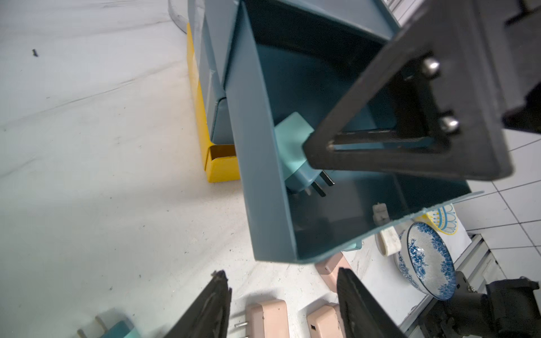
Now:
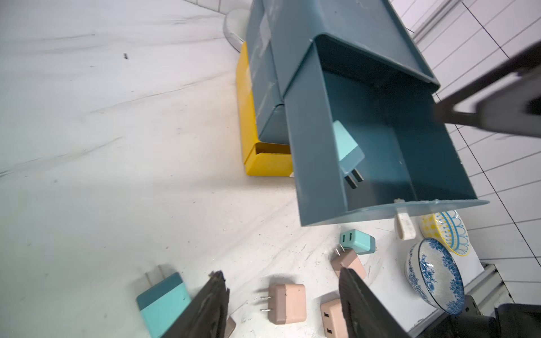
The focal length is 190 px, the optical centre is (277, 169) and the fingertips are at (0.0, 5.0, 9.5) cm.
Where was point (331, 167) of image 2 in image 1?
[275, 189]
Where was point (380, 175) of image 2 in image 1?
[358, 171]
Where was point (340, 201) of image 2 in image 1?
[287, 239]
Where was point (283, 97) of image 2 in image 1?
[224, 89]
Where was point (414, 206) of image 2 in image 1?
[398, 223]
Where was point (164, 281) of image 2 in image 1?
[106, 334]
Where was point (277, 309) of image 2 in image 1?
[255, 336]
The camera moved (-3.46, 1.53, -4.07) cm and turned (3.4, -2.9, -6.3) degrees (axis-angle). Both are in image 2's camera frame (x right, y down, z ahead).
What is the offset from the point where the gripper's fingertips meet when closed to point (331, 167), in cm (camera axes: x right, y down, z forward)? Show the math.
Same point in image 1: (275, 189)
Lens distortion: small
Without the rotation = (275, 189) rotated by (-3.4, 2.9, 6.3) degrees = (282, 201)
Parallax in x = 282 - 331 = -49 px
Pixels from centre = 282 - 277 = 5 px
Depth = (focal length * move right - pixels from centre * move ahead) / parallax = (190 * (-3.46) - 5 * (-4.07)) / (-49) = (-657.4 - (-20.35)) / (-49) = -637.05 / (-49) = 13.0 cm
Right of the camera = (x - centre x) * depth / focal length = (331 - 277) * 13.0 / 190 = 3.7 cm
Down from the camera = (y - centre y) * depth / focal length = (167 - 169) * 13.0 / 190 = -0.1 cm
From the fingertips = (right, down, depth) - fingertips = (3.7, -0.1, 13.0) - (0.0, 5.0, 9.5) = (3.7, -5.1, 3.5) cm
Would the fingertips close on that exact spot? no
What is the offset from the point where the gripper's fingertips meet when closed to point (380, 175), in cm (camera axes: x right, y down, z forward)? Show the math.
Same point in image 1: (358, 171)
Lens distortion: small
Without the rotation = (358, 171) rotated by (-3.4, 2.9, 6.3) degrees = (369, 192)
Parallax in y = 192 - 175 = 17 px
Pixels from centre = 192 - 169 = 23 px
Depth = (focal length * move down - pixels from centre * move ahead) / parallax = (190 * 1.53 - 23 * (-4.07)) / 17 = (290.7 - (-93.61)) / 17 = 384.31 / 17 = 22.6 cm
Right of the camera = (x - centre x) * depth / focal length = (380 - 277) * 22.6 / 190 = 12.3 cm
Down from the camera = (y - centre y) * depth / focal length = (175 - 169) * 22.6 / 190 = 0.7 cm
From the fingertips = (right, down, depth) - fingertips = (12.3, 0.7, 22.6) - (0.0, 5.0, 9.5) = (12.3, -4.3, 13.1) cm
Would the fingertips close on that exact spot? no
